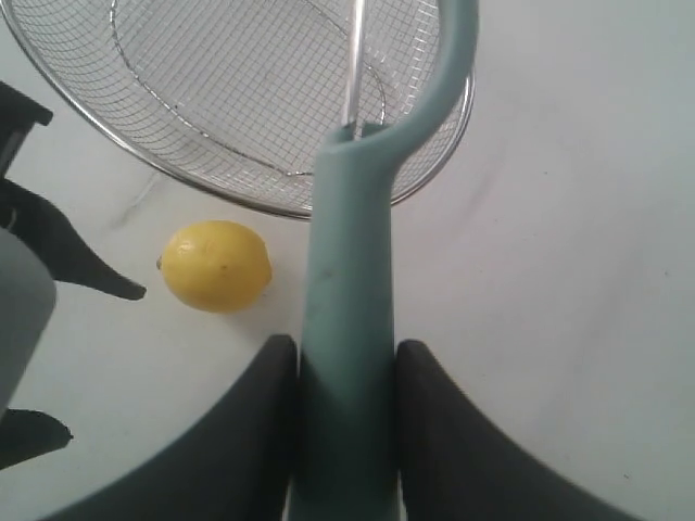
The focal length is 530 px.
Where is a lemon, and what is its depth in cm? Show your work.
Pixel: (213, 263)
Opposite edges: (158, 266), (270, 266)
Apparent size = 270 - 158 = 112 px
Real size ≈ 6.9 cm
Depth = focal length · real size / apparent size = 530 · 6.9 / 112 = 32.7 cm
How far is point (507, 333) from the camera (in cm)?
37.5
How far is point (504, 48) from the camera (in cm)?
42.0
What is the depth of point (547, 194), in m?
0.399
